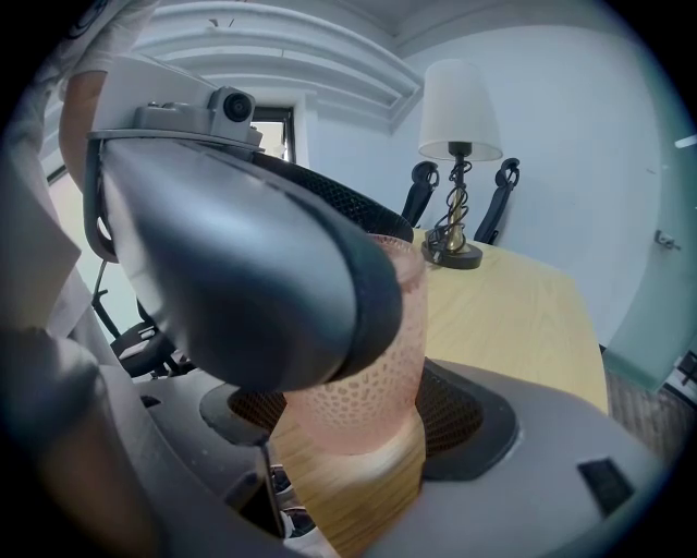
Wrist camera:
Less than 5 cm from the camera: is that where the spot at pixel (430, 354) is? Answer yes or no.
no
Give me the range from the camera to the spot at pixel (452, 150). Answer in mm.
224 mm, roughly.
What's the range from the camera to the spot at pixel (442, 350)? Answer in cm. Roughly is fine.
The depth is 13 cm.
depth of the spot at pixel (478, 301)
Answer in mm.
The camera is 183 mm from the spot at pixel (478, 301).
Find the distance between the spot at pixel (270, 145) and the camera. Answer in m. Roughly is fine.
Close to 1.20 m.
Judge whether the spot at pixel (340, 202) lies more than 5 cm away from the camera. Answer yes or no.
yes
